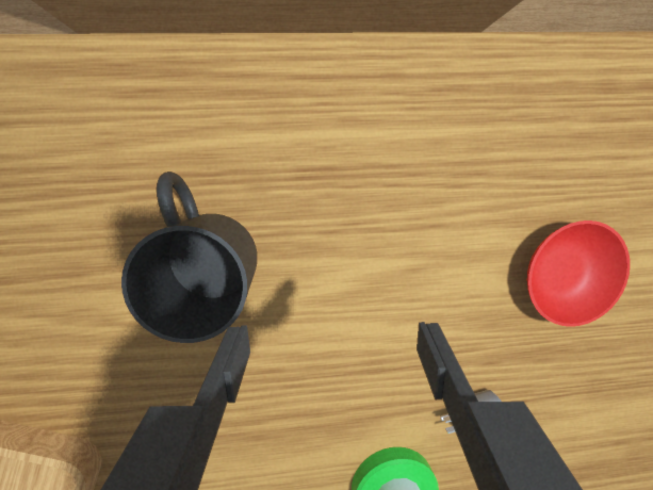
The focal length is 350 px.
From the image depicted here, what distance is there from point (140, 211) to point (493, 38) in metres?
0.344

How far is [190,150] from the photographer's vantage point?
301mm

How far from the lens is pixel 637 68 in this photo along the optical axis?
0.335 meters

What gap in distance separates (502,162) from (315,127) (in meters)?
0.178

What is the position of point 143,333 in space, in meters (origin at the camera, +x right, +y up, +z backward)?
(-0.169, -0.082, -0.323)

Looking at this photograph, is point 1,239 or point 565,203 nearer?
point 1,239

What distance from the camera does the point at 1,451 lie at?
297 mm

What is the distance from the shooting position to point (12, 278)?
0.990 ft

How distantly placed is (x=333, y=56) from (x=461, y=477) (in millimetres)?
451

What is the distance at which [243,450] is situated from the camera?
0.356 m

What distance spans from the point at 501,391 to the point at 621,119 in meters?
0.293

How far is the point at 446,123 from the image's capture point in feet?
1.060

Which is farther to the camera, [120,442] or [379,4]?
[379,4]

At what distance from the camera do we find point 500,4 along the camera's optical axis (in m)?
1.008

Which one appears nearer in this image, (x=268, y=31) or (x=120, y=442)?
(x=120, y=442)

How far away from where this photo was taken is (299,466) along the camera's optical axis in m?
0.367

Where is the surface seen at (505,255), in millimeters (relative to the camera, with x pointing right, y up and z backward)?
(176, -10, -352)

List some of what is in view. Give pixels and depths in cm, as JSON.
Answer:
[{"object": "mug", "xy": [189, 271], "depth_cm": 31.4}, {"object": "bowl", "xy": [578, 273], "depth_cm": 36.1}]
